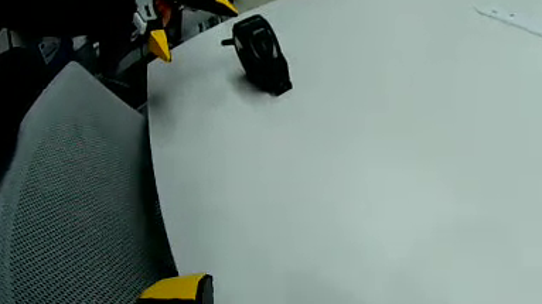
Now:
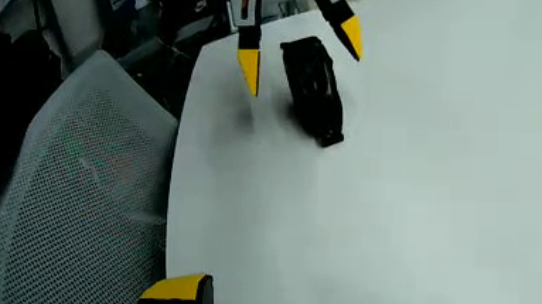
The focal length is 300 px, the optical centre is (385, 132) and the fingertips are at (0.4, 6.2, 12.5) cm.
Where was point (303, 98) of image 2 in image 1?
[254, 63]
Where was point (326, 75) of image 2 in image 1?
[271, 37]
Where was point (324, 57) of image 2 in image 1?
[267, 26]
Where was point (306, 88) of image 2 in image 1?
[256, 50]
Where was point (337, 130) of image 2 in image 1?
[286, 81]
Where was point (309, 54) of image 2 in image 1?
[254, 25]
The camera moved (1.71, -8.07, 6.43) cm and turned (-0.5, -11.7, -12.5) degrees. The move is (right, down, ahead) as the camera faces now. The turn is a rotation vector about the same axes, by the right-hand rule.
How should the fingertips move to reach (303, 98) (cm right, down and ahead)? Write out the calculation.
In image 1: (254, 63)
Lens distortion: too large to triangulate
Estimated depth ~ 28.3 cm
Right of the camera ~ -8.0 cm
Down from the camera ~ -3.3 cm
Offset = (right, down, depth) - fingertips = (-8.0, -3.3, 28.3) - (0.4, 6.2, 12.5) = (-8.4, -9.5, 15.8) cm
Would closing now pinch that exact spot? no
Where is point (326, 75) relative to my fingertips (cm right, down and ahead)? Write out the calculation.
In image 1: (271, 37)
Lens distortion: too large to triangulate
Estimated depth ~ 28.1 cm
Right of the camera ~ -5.7 cm
Down from the camera ~ -5.4 cm
Offset = (right, down, depth) - fingertips = (-5.7, -5.4, 28.1) - (0.4, 6.2, 12.5) = (-6.1, -11.6, 15.6) cm
Would closing now pinch that exact spot? no
